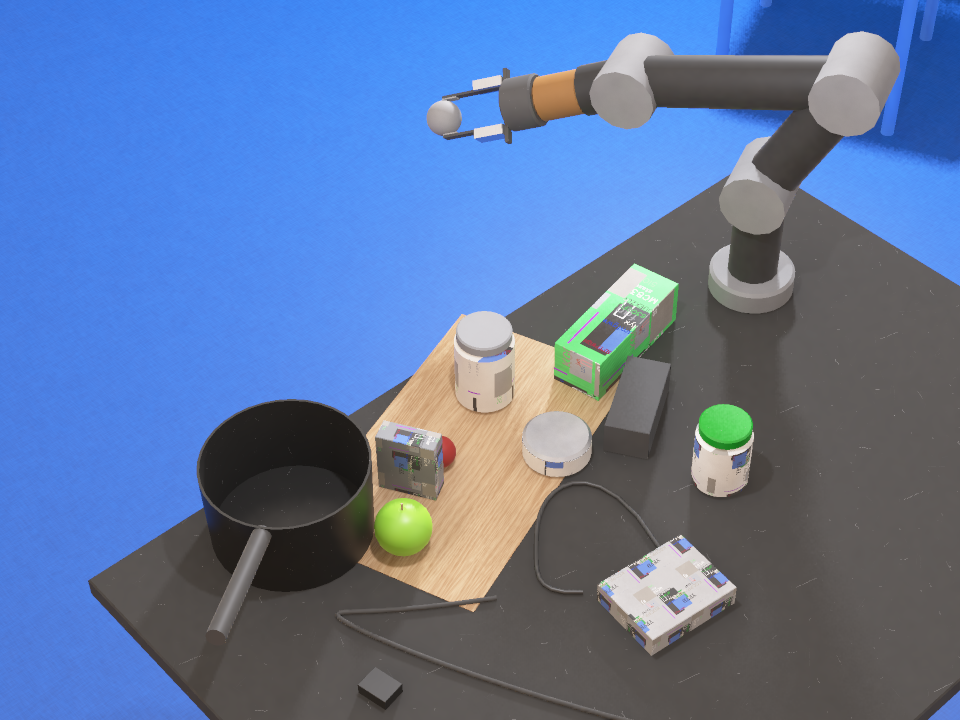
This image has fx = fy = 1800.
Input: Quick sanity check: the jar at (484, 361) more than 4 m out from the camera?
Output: Nope
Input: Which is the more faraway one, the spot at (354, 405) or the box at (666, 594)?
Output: The spot at (354, 405)
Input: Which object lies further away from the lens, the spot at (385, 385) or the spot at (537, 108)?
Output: The spot at (385, 385)
